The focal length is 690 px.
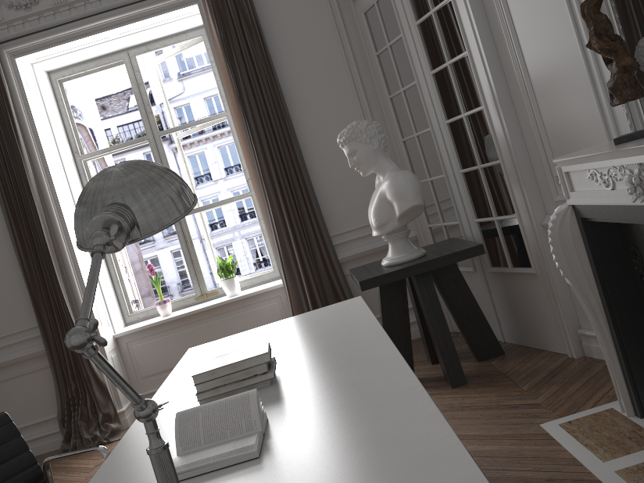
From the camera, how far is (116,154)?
8739 mm

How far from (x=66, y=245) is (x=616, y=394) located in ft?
13.2

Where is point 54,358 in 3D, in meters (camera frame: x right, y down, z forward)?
(-2.04, 0.89, 5.28)

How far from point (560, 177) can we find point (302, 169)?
104 inches

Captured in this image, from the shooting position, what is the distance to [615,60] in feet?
8.44

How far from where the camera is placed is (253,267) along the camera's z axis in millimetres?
8973

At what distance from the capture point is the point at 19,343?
5.39 metres

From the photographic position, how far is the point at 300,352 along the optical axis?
259cm

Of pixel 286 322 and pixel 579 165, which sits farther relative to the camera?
pixel 286 322

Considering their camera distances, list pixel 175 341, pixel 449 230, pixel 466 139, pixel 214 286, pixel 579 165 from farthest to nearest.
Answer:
pixel 214 286 → pixel 175 341 → pixel 449 230 → pixel 466 139 → pixel 579 165

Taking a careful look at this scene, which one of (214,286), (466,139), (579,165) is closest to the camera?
(579,165)

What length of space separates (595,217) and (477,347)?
5.91 ft

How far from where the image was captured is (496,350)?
4385mm

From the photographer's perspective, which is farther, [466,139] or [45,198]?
[45,198]

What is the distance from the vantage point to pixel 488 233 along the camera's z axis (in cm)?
441

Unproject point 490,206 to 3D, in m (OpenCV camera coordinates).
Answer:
(1.04, -0.22, 4.27)

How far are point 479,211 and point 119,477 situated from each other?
3.17 m

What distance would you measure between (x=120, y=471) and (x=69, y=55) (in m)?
4.67

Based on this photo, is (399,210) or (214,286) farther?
(214,286)

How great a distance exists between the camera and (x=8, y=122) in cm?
520

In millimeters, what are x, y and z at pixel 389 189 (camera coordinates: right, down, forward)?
(398, -307, 4067)

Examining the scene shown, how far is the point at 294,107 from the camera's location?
5.36 m

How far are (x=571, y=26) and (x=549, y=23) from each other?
0.50 feet
